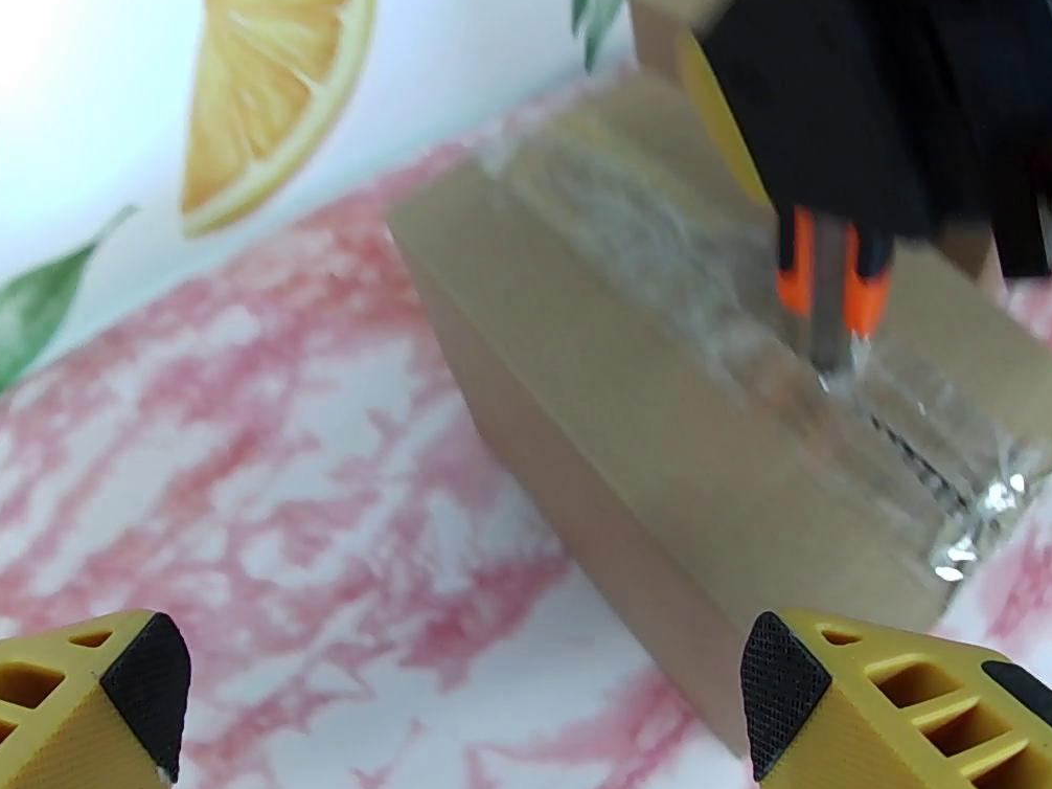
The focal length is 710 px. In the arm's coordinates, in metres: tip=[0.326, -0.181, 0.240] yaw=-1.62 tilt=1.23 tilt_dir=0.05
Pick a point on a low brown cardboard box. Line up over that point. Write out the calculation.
Low brown cardboard box: at (680, 497)
Where the gripper would land: (575, 760)
Error right in the picture: about 0.047 m
Error up in the picture: about 0.050 m
Picture right, in the arm's axes = (cos(yaw), sin(yaw)) = (cos(-1.62), sin(-1.62)) = (-0.049, -0.999)
Picture up, in the arm's axes = (-sin(yaw), cos(yaw)) = (0.999, -0.049)
Move = error right * picture right + error up * picture up = 0.047 * (-0.049, -0.999) + 0.050 * (0.999, -0.049) = (0.048, -0.049) m
New position = tip + move = (0.326, -0.181) + (0.048, -0.049) = (0.374, -0.230) m
Distance to move = sqrt(0.048^2 + (-0.049)^2) = 0.069 m
Already lined up (within 0.02 m)? 0.069 >= 0.02, so no
